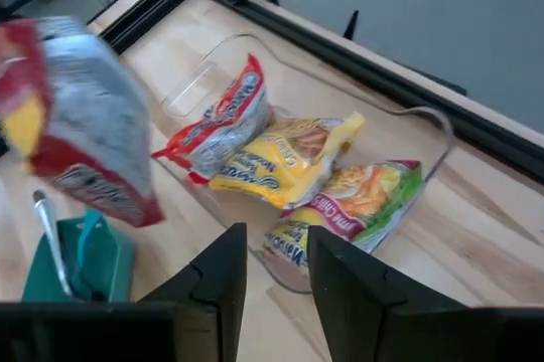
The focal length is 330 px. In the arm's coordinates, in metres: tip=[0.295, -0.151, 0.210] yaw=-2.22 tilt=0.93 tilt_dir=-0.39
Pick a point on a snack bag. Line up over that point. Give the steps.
Snack bag: pixel (278, 170)
Spot straight below the gripper: (342, 321)
Gap right in the image ≈ -0.031 m
Gap up in the image ≈ 0.116 m
Image right, in the arm's axes = (cos(yaw), sin(yaw)) = (cos(-2.22), sin(-2.22)) = (-0.605, -0.797)
Image up, in the arm's axes = (-sin(yaw), cos(yaw)) = (0.797, -0.605)
Move = gap right × image right + gap up × image up = -0.031 × (-0.605, -0.797) + 0.116 × (0.797, -0.605) = (0.111, -0.045) m
Target = tip + move = (0.295, -0.151) + (0.111, -0.045) = (0.406, -0.196) m
Length of the move = √(0.111² + (-0.045)²) = 0.120 m
Lined up to begin with (within 0.02 m)? 0.120 ≥ 0.02, so no
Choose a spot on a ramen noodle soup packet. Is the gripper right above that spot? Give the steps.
Ramen noodle soup packet: pixel (354, 207)
Spot straight below the gripper: (342, 321)
Gap right in the image ≈ 0.026 m
Gap up in the image ≈ 0.065 m
Image right, in the arm's axes = (cos(yaw), sin(yaw)) = (cos(-2.22), sin(-2.22)) = (-0.605, -0.797)
Image up, in the arm's axes = (-sin(yaw), cos(yaw)) = (0.797, -0.605)
Move = gap right × image right + gap up × image up = 0.026 × (-0.605, -0.797) + 0.065 × (0.797, -0.605) = (0.036, -0.060) m
Target = tip + move = (0.295, -0.151) + (0.036, -0.060) = (0.331, -0.211) m
Length of the move = √(0.036² + (-0.060)²) = 0.070 m
Lined up (within 0.02 m)? 0.070 ≥ 0.02, so no
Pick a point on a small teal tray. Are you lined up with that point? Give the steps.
Small teal tray: pixel (99, 247)
Spot straight below the gripper: (342, 321)
Gap right in the image ≈ -0.266 m
Gap up in the image ≈ 0.087 m
Image right, in the arm's axes = (cos(yaw), sin(yaw)) = (cos(-2.22), sin(-2.22)) = (-0.605, -0.797)
Image up, in the arm's axes = (-sin(yaw), cos(yaw)) = (0.797, -0.605)
Move = gap right × image right + gap up × image up = -0.266 × (-0.605, -0.797) + 0.087 × (0.797, -0.605) = (0.230, 0.159) m
Target = tip + move = (0.295, -0.151) + (0.230, 0.159) = (0.525, 0.008) m
Length of the move = √(0.230² + 0.159²) = 0.280 m
Lined up (within 0.02 m)? 0.280 ≥ 0.02, so no
